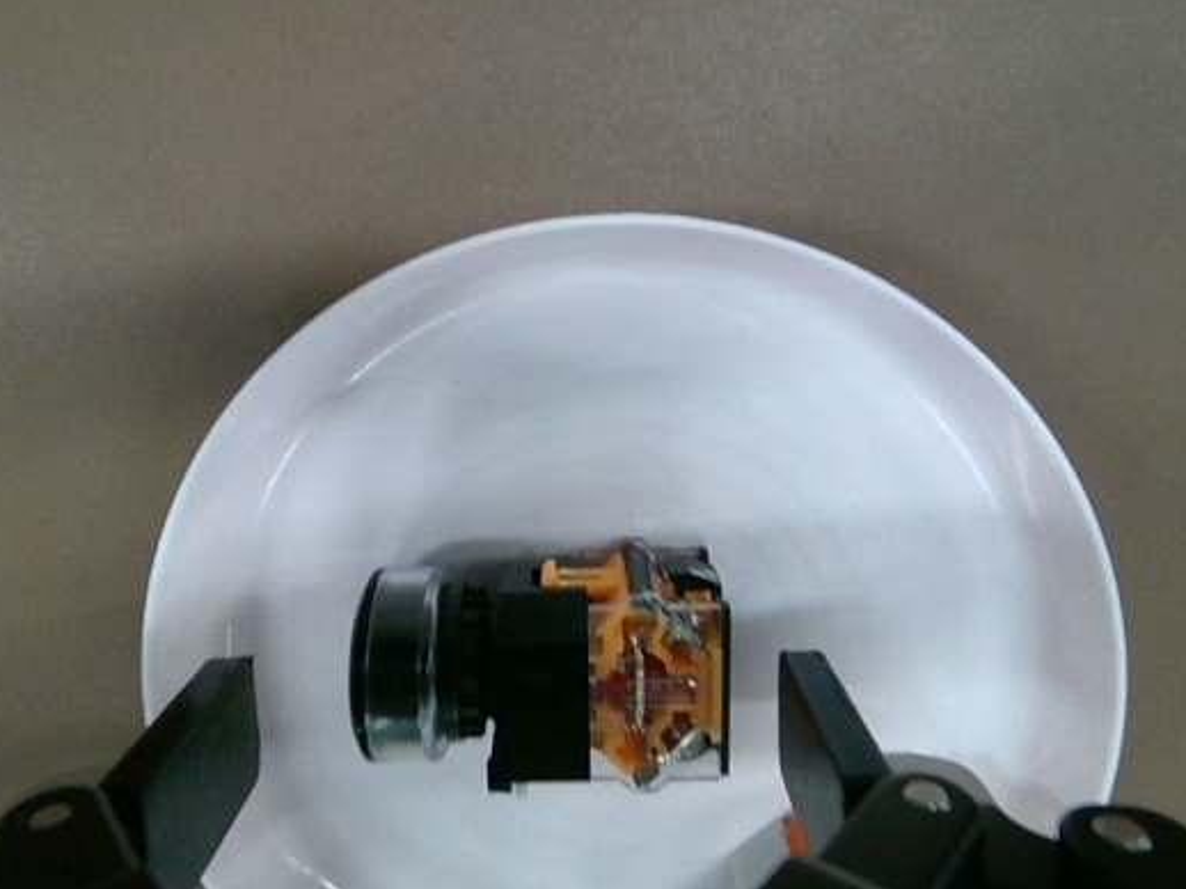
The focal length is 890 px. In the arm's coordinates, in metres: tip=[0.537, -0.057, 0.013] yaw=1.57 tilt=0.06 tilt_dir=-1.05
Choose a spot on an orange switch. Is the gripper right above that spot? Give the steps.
Orange switch: pixel (536, 683)
Going straight down, the gripper lands at: (516, 669)
Error right in the image ≈ 0.004 m
Error up in the image ≈ 0.000 m
Image right, in the arm's axes = (cos(yaw), sin(yaw)) = (cos(1.57), sin(1.57)) = (0.001, 1.000)
Image up, in the arm's axes = (-sin(yaw), cos(yaw)) = (-1.000, 0.001)
Move = error right × image right + error up × image up = 0.004 × (0.001, 1.000) + 0.000 × (-1.000, 0.001) = (0.000, 0.004) m
New position = tip + move = (0.537, -0.057) + (0.000, 0.004) = (0.537, -0.053) m
Length of the move = √(0.000² + 0.004²) = 0.004 m
Lined up (within 0.02 m)? 0.004 < 0.02, so yes
